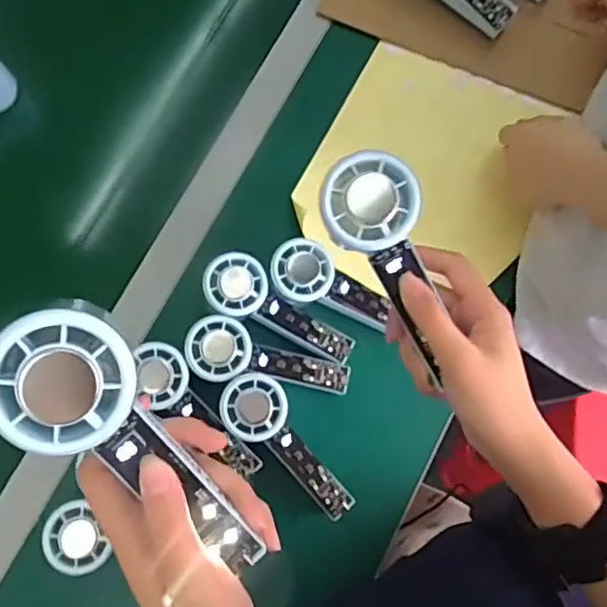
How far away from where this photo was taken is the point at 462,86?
2.066ft

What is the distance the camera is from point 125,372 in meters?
0.236

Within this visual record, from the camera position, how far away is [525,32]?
0.669 m

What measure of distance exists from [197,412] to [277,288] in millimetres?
132

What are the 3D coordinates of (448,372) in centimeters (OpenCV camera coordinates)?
(8.3, 4.0, 35.2)

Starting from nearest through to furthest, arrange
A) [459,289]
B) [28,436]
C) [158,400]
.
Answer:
[28,436] < [459,289] < [158,400]

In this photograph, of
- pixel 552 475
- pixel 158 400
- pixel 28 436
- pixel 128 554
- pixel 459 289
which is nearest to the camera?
pixel 28 436

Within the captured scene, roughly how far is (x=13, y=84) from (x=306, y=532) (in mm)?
533

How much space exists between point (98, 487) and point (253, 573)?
286mm

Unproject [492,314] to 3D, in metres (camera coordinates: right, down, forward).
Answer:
(0.113, 0.007, 0.365)

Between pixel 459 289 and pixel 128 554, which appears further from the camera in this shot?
pixel 459 289

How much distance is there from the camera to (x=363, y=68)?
2.101ft

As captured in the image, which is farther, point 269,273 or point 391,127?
point 391,127

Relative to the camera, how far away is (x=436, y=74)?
63.1cm

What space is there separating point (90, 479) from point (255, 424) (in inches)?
9.87

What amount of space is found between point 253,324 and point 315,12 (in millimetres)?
357

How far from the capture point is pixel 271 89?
24.96 inches

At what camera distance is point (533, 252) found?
575 mm

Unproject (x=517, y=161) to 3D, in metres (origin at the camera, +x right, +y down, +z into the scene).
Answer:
(0.201, -0.134, 0.577)

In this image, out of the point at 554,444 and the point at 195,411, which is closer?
the point at 554,444

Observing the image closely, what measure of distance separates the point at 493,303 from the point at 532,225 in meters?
0.242

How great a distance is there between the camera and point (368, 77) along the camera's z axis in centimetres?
63.5

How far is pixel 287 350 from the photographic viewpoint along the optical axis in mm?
543
